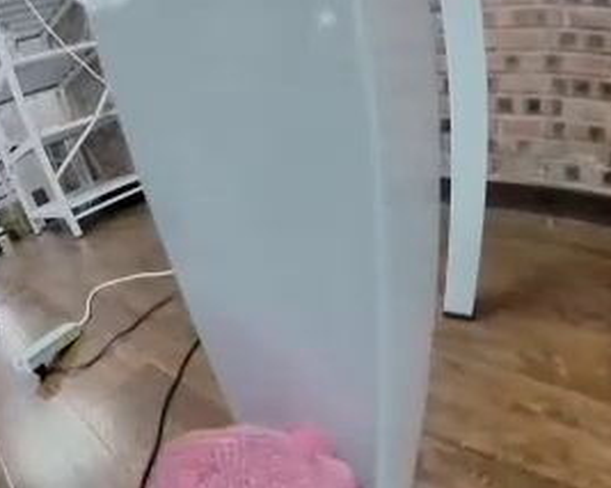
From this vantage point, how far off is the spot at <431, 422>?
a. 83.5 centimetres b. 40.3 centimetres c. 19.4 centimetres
b
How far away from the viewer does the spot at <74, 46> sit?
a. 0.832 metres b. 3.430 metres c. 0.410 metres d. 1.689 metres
d
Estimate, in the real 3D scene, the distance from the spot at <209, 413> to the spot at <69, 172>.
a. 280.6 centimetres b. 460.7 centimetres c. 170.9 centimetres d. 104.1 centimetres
a
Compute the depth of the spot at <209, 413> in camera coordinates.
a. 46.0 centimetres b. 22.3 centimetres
a
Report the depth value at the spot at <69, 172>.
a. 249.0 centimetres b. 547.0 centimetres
a
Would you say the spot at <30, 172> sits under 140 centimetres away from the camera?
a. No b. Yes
a
